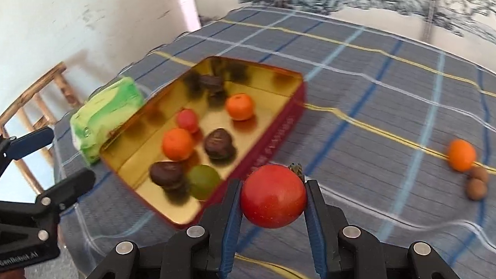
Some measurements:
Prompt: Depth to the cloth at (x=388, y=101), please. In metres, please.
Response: 0.330 m

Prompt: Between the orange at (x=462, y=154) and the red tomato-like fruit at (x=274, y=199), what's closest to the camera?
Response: the red tomato-like fruit

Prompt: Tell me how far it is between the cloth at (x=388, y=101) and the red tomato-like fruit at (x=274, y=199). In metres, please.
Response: 0.295 m

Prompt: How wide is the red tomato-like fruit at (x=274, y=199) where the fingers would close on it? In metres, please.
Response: 0.031 m

